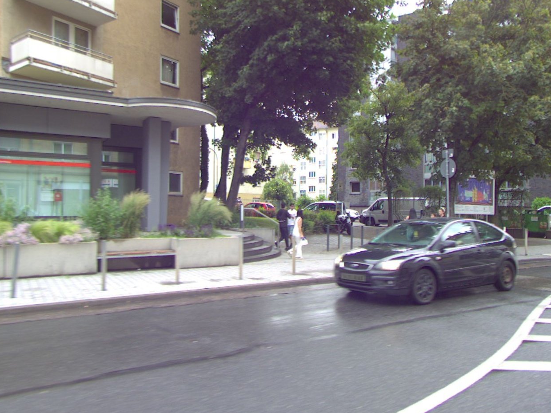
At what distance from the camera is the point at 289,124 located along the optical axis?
22389 millimetres

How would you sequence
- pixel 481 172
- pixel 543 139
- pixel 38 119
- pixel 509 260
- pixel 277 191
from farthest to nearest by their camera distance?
pixel 277 191, pixel 543 139, pixel 481 172, pixel 38 119, pixel 509 260

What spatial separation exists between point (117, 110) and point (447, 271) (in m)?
11.3

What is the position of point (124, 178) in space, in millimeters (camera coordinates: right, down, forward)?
(-5961, -1061, 17045)

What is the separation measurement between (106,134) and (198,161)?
9287mm

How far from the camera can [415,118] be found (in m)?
16.5

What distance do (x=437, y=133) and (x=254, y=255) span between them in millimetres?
8113

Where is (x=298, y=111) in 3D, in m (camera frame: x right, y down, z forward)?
(1.22, -4.92, 23.47)

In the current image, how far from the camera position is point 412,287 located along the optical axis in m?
7.58

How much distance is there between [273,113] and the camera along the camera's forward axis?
24.5 metres

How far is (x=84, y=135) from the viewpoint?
14.1 m

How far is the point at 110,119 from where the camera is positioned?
15866 millimetres

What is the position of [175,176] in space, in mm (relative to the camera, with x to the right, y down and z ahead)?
(-5593, -1585, 24155)

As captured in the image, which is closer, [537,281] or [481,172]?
[537,281]

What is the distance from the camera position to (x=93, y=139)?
14.3 m

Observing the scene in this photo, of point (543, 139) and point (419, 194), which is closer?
point (543, 139)

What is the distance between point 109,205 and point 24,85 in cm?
439

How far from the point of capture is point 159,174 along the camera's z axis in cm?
1555

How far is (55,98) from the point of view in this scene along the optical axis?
42.3 ft

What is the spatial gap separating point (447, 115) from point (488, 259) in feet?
26.7

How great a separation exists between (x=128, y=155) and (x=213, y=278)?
30.9 feet

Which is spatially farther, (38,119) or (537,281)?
(38,119)

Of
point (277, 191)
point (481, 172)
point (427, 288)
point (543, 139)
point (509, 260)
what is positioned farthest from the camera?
point (277, 191)
